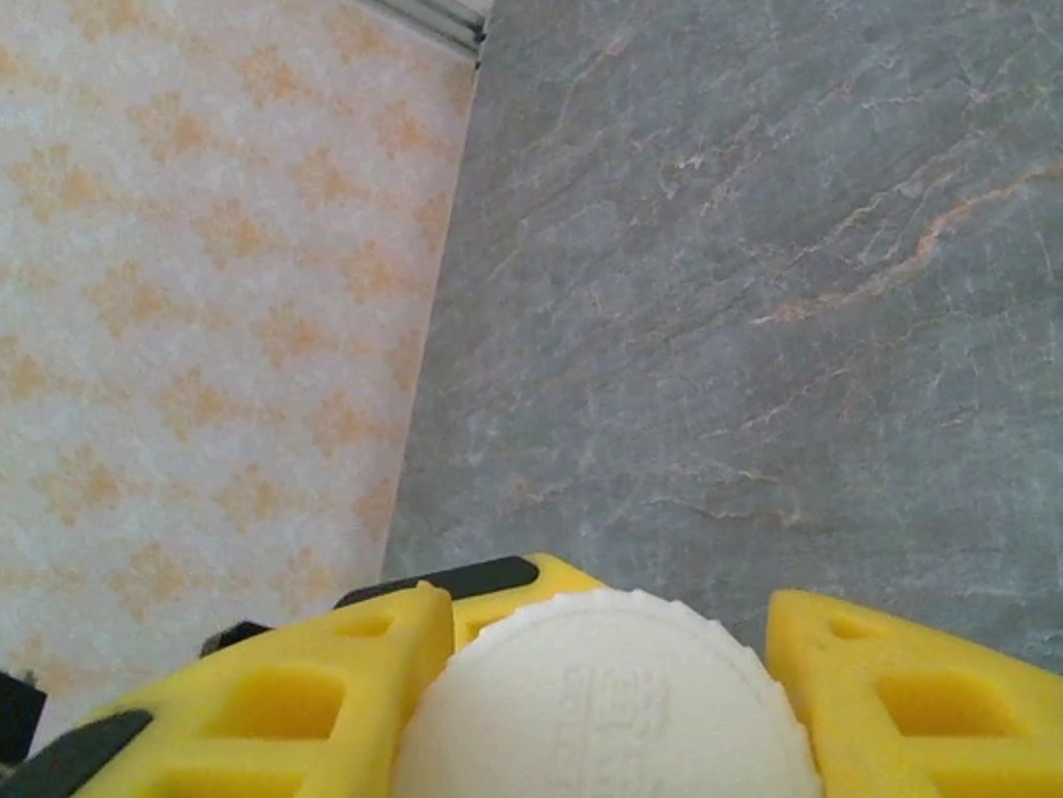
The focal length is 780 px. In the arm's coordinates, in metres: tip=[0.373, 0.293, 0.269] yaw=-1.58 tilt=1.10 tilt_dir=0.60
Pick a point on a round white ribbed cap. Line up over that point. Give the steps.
Round white ribbed cap: pixel (602, 703)
Spot straight below the gripper: (616, 627)
Offset right in the picture ≈ 0.012 m
Offset up in the picture ≈ -0.008 m
Picture right, in the arm's axes = (cos(yaw), sin(yaw)) = (cos(-1.58), sin(-1.58)) = (-0.009, -1.000)
Picture up, in the arm's axes = (-sin(yaw), cos(yaw)) = (1.000, -0.009)
Move = offset right · picture right + offset up · picture up = 0.012 · (-0.009, -1.000) + (-0.008) · (1.000, -0.009) = (-0.008, -0.012) m
Target = tip + move = (0.373, 0.293) + (-0.008, -0.012) = (0.365, 0.281) m
Length of the move = √((-0.008)² + (-0.012)²) = 0.014 m
Lined up before the move (within 0.02 m)? 0.014 < 0.02, so yes
